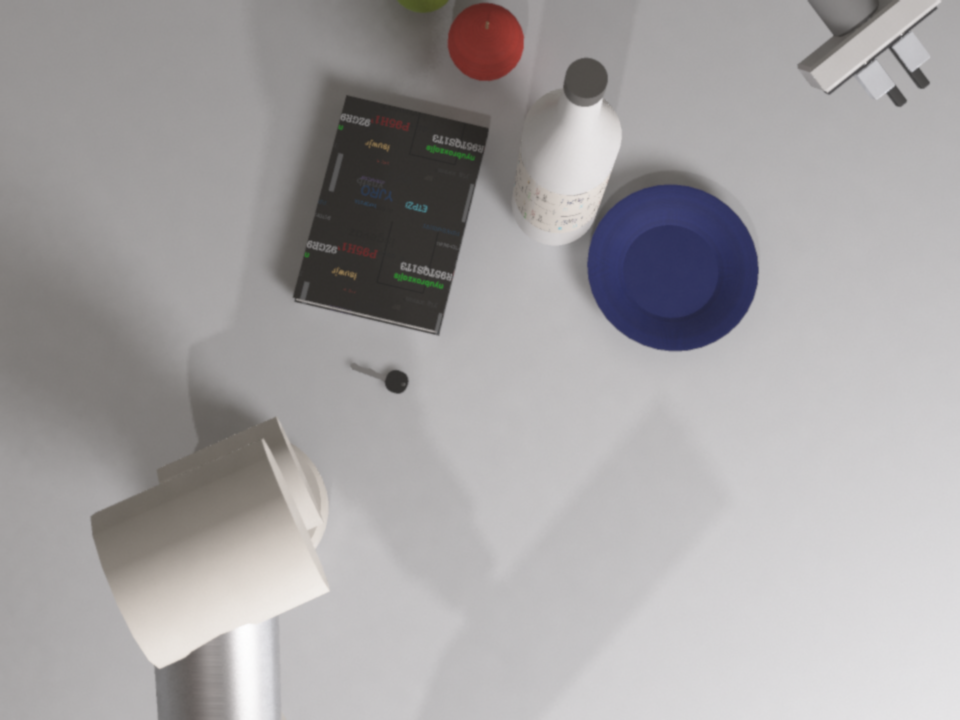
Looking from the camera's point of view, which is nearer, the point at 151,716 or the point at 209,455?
the point at 209,455

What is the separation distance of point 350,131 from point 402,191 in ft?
0.235

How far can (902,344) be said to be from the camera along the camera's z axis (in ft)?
4.376

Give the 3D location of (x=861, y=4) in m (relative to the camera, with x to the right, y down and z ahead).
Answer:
(0.293, -0.273, 1.167)

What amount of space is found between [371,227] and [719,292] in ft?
1.017

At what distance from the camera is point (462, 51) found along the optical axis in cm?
132.0

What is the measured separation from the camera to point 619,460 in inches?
51.48

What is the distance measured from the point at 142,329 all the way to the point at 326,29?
318mm

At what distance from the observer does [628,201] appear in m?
1.334

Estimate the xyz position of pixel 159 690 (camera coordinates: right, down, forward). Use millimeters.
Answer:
(-178, 184, 844)

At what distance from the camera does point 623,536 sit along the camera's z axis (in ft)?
4.249

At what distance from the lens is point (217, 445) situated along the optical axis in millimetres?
1166

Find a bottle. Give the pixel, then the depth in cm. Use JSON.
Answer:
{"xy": [566, 157], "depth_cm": 113.9}

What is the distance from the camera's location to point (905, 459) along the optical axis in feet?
4.312

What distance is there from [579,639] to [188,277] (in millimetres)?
460

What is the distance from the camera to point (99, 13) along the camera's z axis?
54.03 inches

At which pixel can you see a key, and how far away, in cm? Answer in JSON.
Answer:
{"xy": [389, 379], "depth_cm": 131.2}

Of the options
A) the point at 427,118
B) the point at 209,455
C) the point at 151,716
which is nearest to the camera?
the point at 209,455

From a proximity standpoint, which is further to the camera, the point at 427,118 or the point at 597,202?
the point at 427,118
